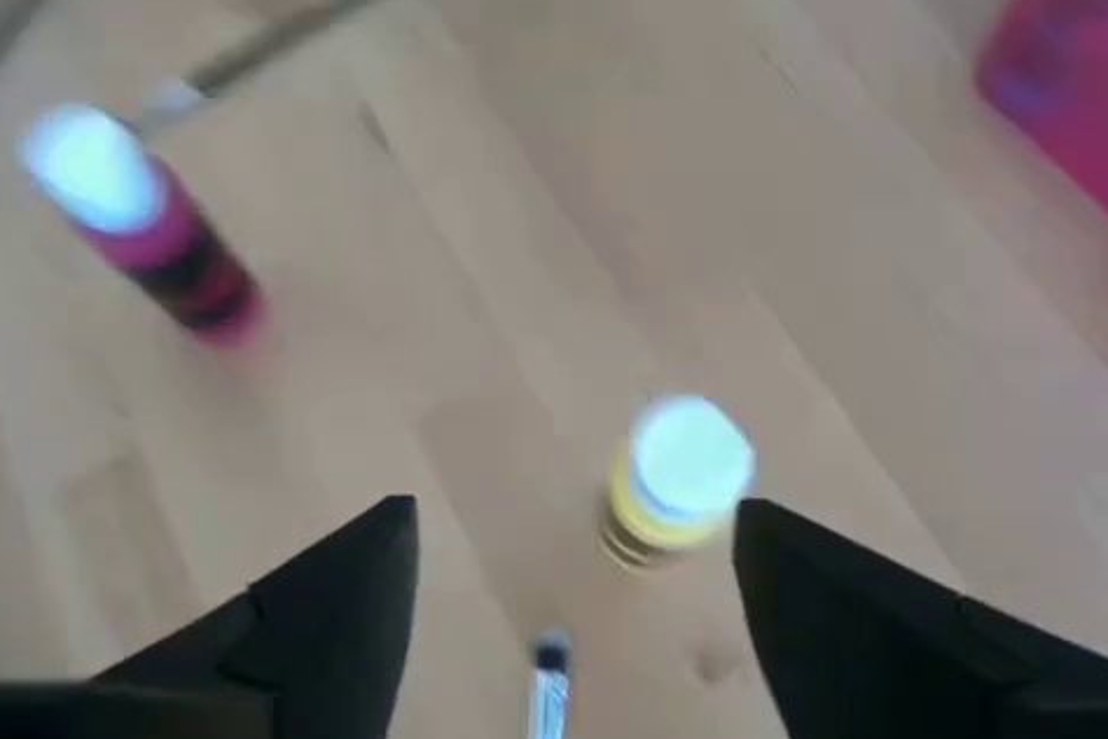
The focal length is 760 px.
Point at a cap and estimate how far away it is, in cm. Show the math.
Location: (87, 162)
Opposite edges: (62, 206), (131, 137)
Span in the image = √((131 - 62)² + (206 - 137)²) = 98 px
Real span ≈ 2.7 cm
Depth = focal length × real span / span in the image = 760 × 2.7 / 98 = 20.9 cm
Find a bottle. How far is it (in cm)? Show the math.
Location: (125, 199)
Opposite edges: (109, 261), (184, 187)
Span in the image = √((184 - 109)² + (261 - 187)²) = 105 px
Real span ≈ 3.2 cm
Depth = focal length × real span / span in the image = 760 × 3.2 / 105 = 23.2 cm
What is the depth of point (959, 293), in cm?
28.8
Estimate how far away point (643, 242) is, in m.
0.301
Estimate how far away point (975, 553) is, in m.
0.258
